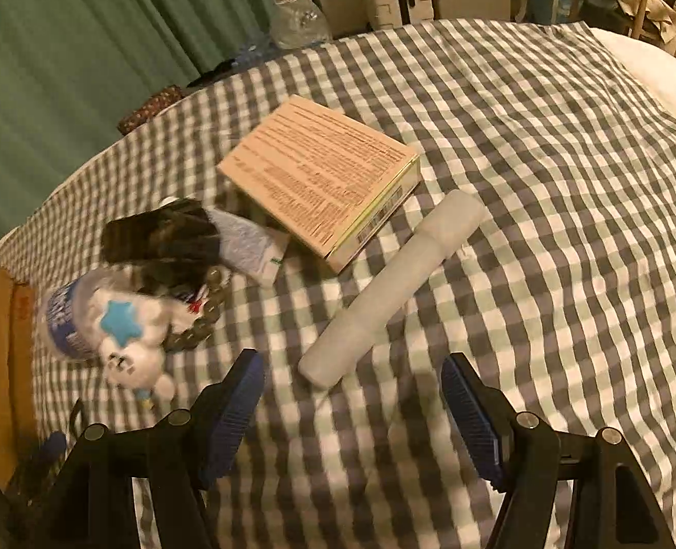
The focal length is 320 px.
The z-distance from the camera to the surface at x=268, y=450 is 5.6 inches.
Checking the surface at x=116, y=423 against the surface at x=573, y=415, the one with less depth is the surface at x=573, y=415.
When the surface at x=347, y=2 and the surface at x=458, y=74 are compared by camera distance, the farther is the surface at x=347, y=2.
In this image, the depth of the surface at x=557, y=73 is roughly 6.8 inches.
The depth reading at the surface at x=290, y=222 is 5.9 inches.
